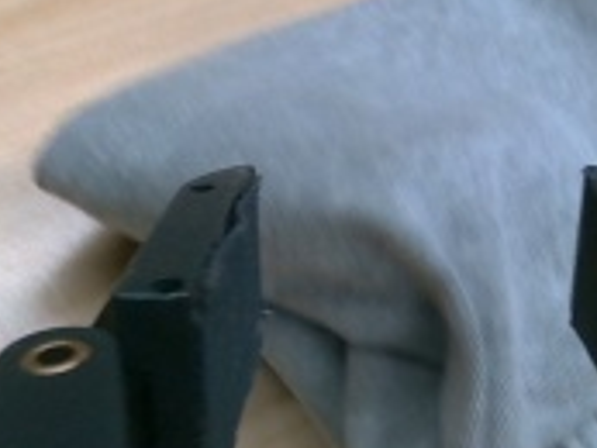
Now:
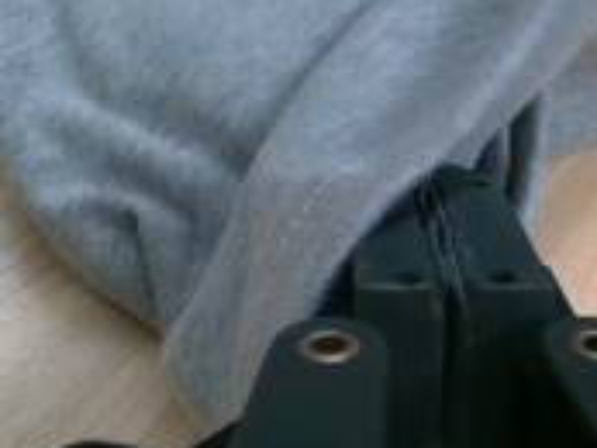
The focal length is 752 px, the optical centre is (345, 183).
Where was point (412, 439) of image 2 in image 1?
on the gripper
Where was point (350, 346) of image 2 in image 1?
on the gripper
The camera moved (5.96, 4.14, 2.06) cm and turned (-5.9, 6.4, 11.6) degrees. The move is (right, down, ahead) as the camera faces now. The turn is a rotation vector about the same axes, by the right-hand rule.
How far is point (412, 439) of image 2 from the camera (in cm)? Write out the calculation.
Same point in image 1: it moves with the camera, so can't triangulate
Depth by eye ≈ 8.0 cm
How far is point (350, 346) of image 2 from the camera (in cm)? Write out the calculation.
Same point in image 1: it moves with the camera, so can't triangulate
Depth by eye ≈ 7.3 cm
